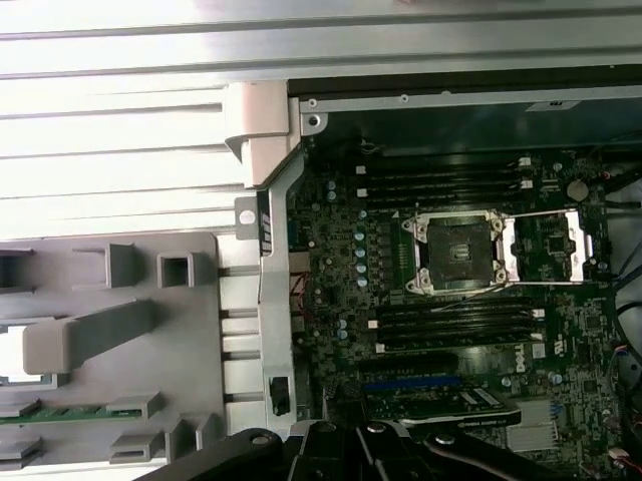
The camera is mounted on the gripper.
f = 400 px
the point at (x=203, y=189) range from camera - 381 mm
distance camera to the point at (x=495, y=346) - 360 mm
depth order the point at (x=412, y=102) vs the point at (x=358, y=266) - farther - The point at (x=358, y=266)
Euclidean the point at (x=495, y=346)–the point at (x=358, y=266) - 145 mm
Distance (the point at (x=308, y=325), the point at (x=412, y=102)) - 213 mm
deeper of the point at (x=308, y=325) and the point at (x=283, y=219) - The point at (x=308, y=325)
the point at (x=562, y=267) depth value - 366 mm
